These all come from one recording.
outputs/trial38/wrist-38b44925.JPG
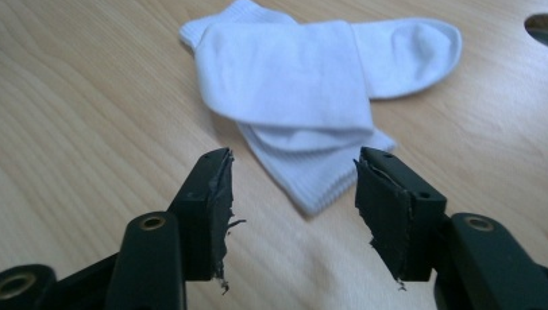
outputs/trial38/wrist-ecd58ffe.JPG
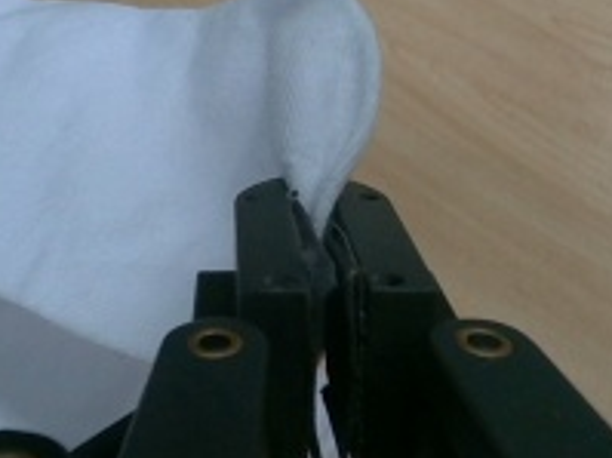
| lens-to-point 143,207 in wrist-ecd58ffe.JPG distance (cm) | 14.0 |
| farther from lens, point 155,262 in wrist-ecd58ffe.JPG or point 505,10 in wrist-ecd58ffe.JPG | point 505,10 in wrist-ecd58ffe.JPG |
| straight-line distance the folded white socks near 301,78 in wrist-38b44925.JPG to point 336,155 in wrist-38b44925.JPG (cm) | 5.8 |
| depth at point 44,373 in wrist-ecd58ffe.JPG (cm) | 17.2 |
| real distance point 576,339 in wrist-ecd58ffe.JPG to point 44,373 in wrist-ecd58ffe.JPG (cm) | 14.2 |
